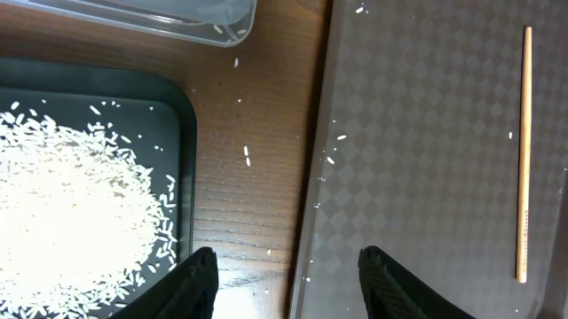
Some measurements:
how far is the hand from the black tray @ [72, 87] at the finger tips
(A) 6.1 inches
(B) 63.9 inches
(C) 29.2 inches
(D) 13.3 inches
(A) 6.1 inches
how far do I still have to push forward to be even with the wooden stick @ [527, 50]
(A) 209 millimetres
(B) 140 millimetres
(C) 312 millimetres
(A) 209 millimetres
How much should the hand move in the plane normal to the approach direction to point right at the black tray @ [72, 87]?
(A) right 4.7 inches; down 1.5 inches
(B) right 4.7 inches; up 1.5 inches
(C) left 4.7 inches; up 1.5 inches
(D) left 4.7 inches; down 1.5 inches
(C) left 4.7 inches; up 1.5 inches
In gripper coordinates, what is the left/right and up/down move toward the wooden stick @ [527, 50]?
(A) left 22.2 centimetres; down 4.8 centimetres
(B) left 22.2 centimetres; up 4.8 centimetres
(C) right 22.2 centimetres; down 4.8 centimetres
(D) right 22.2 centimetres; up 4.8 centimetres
(D) right 22.2 centimetres; up 4.8 centimetres
